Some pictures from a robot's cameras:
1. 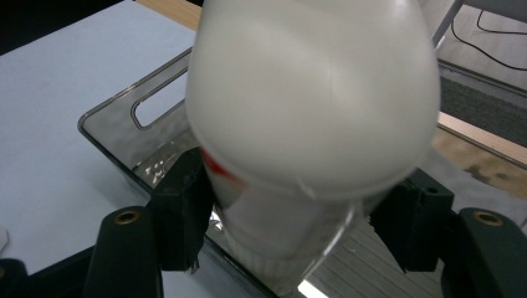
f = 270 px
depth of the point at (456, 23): 155.5 centimetres
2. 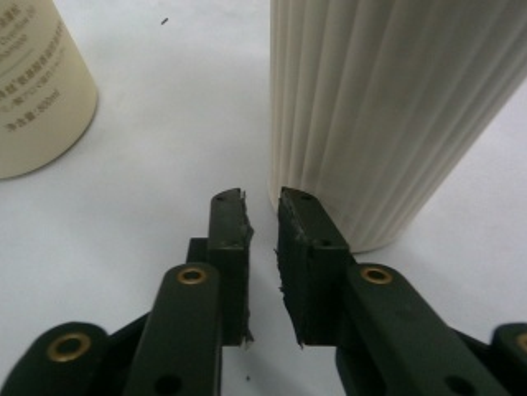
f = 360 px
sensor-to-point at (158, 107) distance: 16.8 centimetres
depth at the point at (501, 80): 6.4 centimetres
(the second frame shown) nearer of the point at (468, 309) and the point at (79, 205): The point at (468, 309)
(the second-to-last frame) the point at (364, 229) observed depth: 21.4 centimetres
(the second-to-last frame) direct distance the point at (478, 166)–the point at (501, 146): 15.7 centimetres
